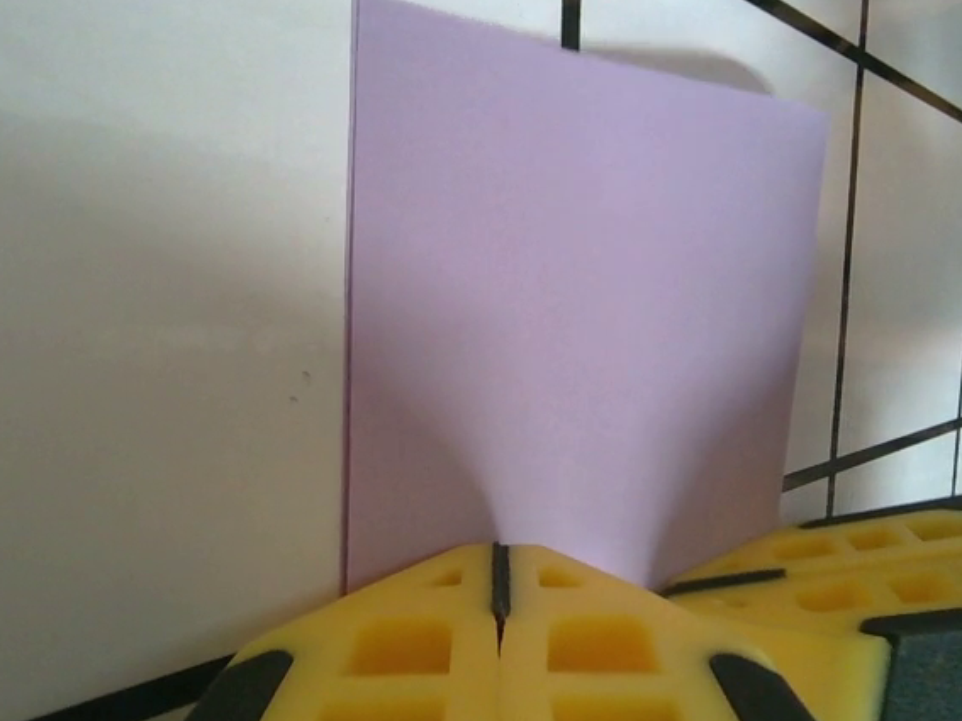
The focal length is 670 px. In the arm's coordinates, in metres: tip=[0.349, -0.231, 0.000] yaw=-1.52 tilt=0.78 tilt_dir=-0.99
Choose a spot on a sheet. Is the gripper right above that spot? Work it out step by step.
Sheet: pixel (577, 296)
Going straight down, the gripper lands at: (498, 577)
Error right in the picture ≈ 0.010 m
Error up in the picture ≈ 0.039 m
Picture right, in the arm's axes = (cos(yaw), sin(yaw)) = (cos(-1.52), sin(-1.52)) = (0.051, -0.999)
Picture up, in the arm's axes = (-sin(yaw), cos(yaw)) = (0.999, 0.051)
Move = error right × picture right + error up × picture up = 0.010 × (0.051, -0.999) + 0.039 × (0.999, 0.051) = (0.039, -0.008) m
Target = tip + move = (0.349, -0.231) + (0.039, -0.008) = (0.388, -0.239) m
Distance to move = √(0.039² + (-0.008)²) = 0.040 m
Lined up (within 0.02 m)? 0.040 ≥ 0.02, so no
